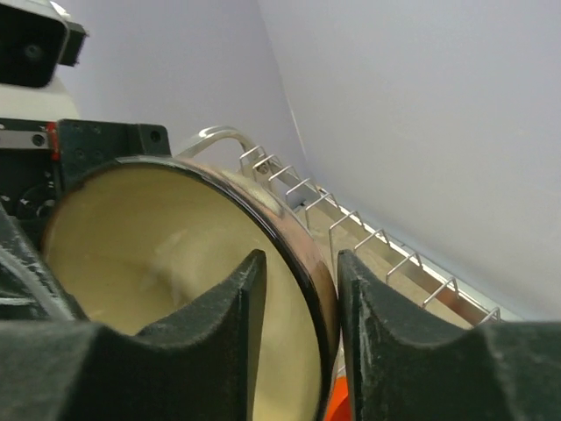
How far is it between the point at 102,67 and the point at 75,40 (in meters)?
0.447

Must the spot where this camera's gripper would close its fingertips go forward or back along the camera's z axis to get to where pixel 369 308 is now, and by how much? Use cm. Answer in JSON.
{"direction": "back", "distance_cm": 6.2}

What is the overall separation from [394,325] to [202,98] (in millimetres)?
695

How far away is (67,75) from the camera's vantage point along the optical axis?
58.3 cm

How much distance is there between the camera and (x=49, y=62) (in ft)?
0.676

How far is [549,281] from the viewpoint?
490 millimetres

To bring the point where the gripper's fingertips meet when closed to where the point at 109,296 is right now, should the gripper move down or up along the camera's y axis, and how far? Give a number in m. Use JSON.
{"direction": "down", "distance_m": 0.024}

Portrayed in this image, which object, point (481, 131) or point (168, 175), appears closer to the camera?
point (168, 175)

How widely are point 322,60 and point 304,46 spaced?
0.150ft

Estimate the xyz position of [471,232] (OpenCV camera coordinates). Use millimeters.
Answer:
(294, 34, 566)

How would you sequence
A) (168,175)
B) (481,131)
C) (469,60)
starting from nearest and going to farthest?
(168,175), (469,60), (481,131)

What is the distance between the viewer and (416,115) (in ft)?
1.729

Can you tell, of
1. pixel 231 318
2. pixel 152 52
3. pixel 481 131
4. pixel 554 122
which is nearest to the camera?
pixel 231 318

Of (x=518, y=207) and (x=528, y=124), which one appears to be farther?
(x=518, y=207)

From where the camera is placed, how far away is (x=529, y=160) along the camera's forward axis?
0.418 meters

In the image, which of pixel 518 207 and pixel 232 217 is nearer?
pixel 232 217

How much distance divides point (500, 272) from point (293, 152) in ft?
1.629

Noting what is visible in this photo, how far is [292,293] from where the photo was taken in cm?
15.9

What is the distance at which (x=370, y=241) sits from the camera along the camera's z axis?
0.958 feet

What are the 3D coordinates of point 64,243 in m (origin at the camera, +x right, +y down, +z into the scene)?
(-0.098, 0.015, 0.178)

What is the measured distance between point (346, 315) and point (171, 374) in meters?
0.081

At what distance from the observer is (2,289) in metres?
0.148

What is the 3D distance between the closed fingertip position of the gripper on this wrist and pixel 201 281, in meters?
0.065

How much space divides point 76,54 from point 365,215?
0.676 meters

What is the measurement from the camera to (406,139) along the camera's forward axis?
1.884 ft

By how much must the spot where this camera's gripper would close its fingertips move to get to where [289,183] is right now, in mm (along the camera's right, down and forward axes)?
(1, -44, 230)

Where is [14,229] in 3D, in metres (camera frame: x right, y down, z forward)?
(-0.103, 0.007, 0.153)
